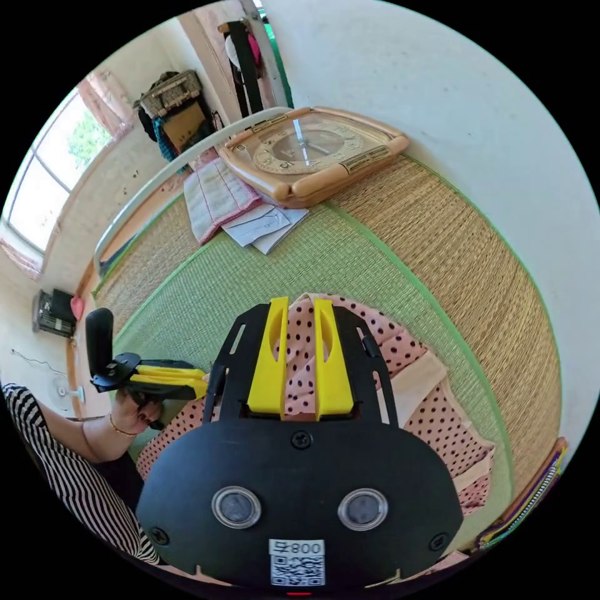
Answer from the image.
the point at x=265, y=205 depth beyond the point at x=428, y=410 - 4.8 inches.
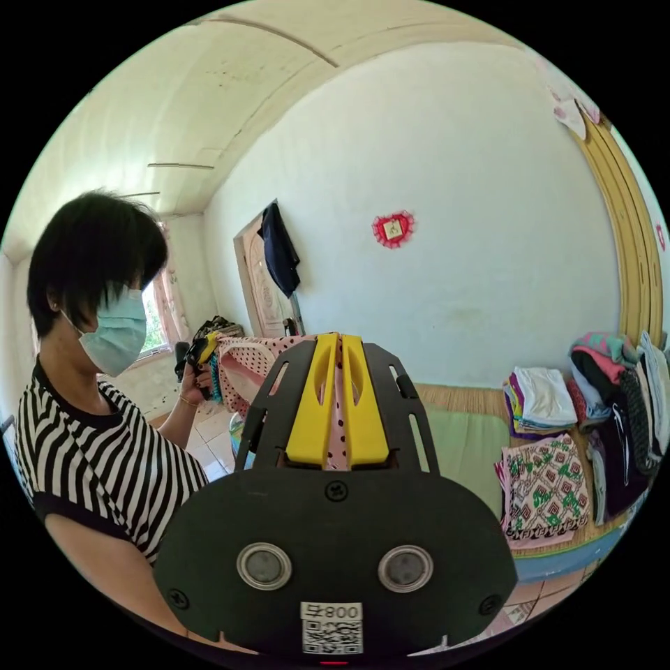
the point at x=174, y=312 depth beyond the point at x=432, y=411 - 47.5 inches.
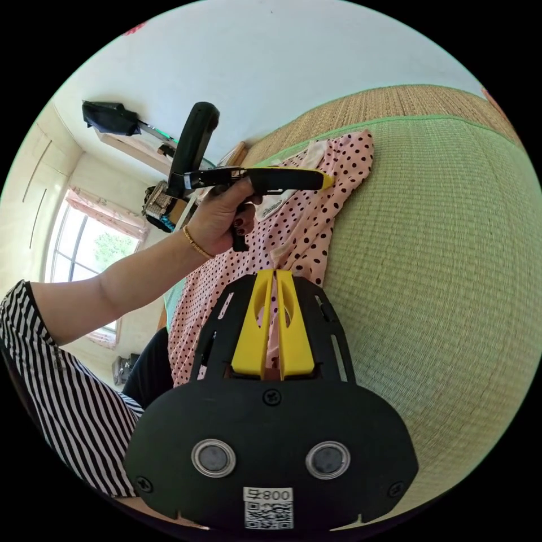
the point at x=160, y=346 depth beyond the point at x=242, y=313 - 15.2 inches.
